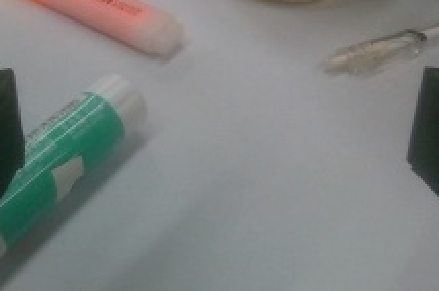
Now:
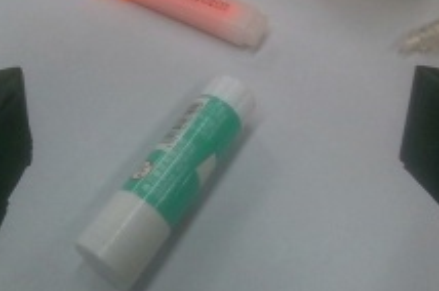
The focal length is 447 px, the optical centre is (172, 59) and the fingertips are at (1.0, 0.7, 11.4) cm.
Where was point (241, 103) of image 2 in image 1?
[125, 104]
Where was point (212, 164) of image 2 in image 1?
[78, 169]
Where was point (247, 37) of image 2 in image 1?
[156, 45]
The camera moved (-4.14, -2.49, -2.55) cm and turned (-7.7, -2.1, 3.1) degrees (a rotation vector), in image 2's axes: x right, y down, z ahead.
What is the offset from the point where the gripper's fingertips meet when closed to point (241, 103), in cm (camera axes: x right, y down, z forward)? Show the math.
Same point in image 1: (125, 104)
Lens distortion: small
With the camera's turn undone = (125, 104) rotated by (7.7, 2.1, -3.1) degrees = (143, 46)
Shift in x = 143 − 241 = -98 px
Pixels from centre = 143 − 172 = -29 px
Depth = (focal length × move right − pixels from centre × move ahead) ÷ shift = (447 × (-4.14) − (-29) × (-2.55)) ÷ (-98) = (-1850.58 − 73.95) ÷ (-98) = -1924.53 ÷ (-98) = 19.6 cm
Right of the camera = (x − centre x) × depth ÷ focal length = (241 − 172) × 19.6 ÷ 447 = 3.0 cm
Down from the camera = (y − centre y) × depth ÷ focal length = (103 − 59) × 19.6 ÷ 447 = 1.9 cm
Offset = (right, down, depth) − fingertips = (3.0, 1.9, 19.6) − (1.0, 0.7, 11.4) = (2.0, 1.2, 8.2) cm
If I closed now, would that point be between the fingertips? no
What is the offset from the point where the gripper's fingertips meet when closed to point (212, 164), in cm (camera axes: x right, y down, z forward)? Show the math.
Same point in image 1: (78, 169)
Lens distortion: small
With the camera's turn undone = (78, 169) rotated by (7.7, 2.1, -3.1) degrees = (101, 111)
Shift in x = 101 − 212 = -111 px
Pixels from centre = 101 − 172 = -71 px
Depth = (focal length × move right − pixels from centre × move ahead) ÷ shift = (447 × (-4.14) − (-71) × (-2.55)) ÷ (-111) = (-1850.58 − 181.05) ÷ (-111) = -2031.63 ÷ (-111) = 18.3 cm
Right of the camera = (x − centre x) × depth ÷ focal length = (212 − 172) × 18.3 ÷ 447 = 1.6 cm
Down from the camera = (y − centre y) × depth ÷ focal length = (164 − 59) × 18.3 ÷ 447 = 4.3 cm
Offset = (right, down, depth) − fingertips = (1.6, 4.3, 18.3) − (1.0, 0.7, 11.4) = (0.6, 3.6, 6.9) cm
If I closed now, would that point be between the fingertips? no
